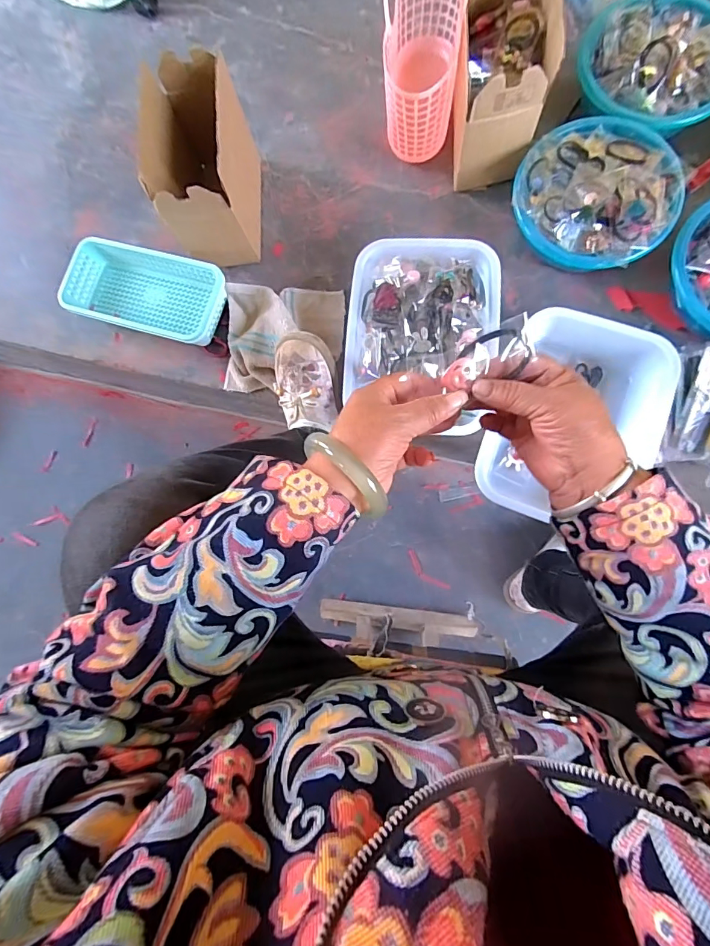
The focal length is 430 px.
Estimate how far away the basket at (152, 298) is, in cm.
71.2
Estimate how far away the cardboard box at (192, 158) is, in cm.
65.5
